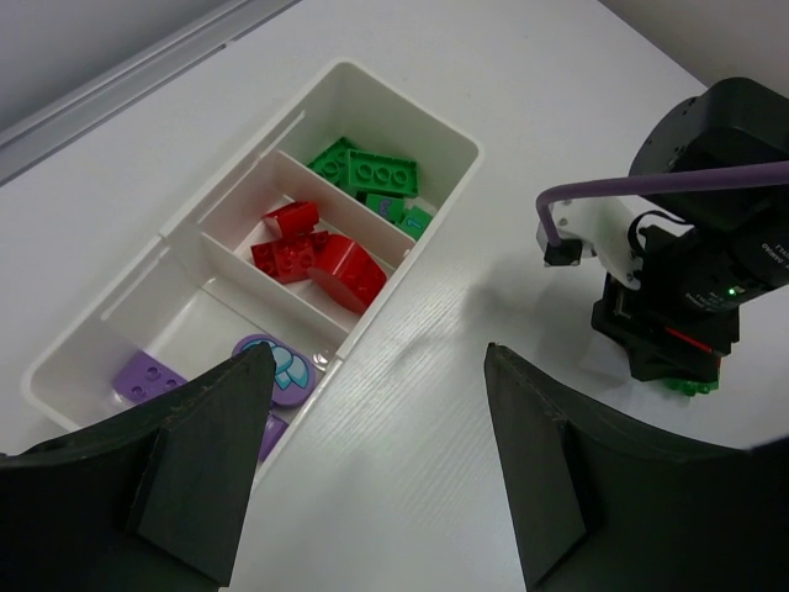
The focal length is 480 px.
Query: If you traced a finger across the picture starting from its left side, would it hit the green lego at 374,173 after the small purple plastic lego brick at 143,379?
Result: yes
Query: If the picture were flipped upside down, would the green lego at 374,173 be above the small purple plastic lego brick at 143,379?
Result: no
Query: Cutting away the image from the top down, is the green lego at 374,173 gone before the small purple plastic lego brick at 143,379?
Result: yes
Query: With col = 1 - int(2 * x / width), which index would the small purple plastic lego brick at 143,379 get, column 0 or column 1?
Result: column 1
